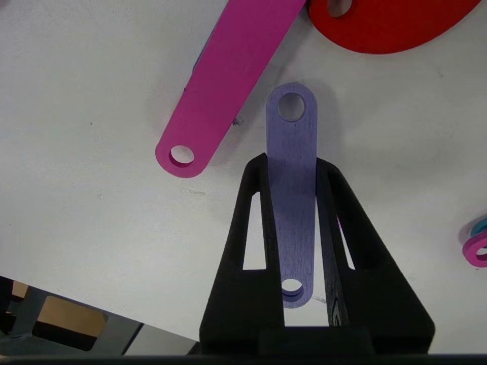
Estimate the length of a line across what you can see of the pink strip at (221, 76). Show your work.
True span ≈ 1.9 cm
Opposite edges: (197, 62), (248, 93)
Span in pixels = sqrt((248 - 197)^2 + (93 - 62)^2) = 60 px
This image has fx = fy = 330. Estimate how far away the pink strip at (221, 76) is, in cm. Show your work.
Depth = focal length * true span / span in pixels = 330 * 1.9 / 60 = 10.4 cm
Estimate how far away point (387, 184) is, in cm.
14.4
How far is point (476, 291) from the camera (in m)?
0.181
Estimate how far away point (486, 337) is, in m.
0.204
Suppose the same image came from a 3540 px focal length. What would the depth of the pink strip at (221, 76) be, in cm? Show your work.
Depth = focal length * true span / span in pixels = 3540 * 1.9 / 60 = 112.1 cm
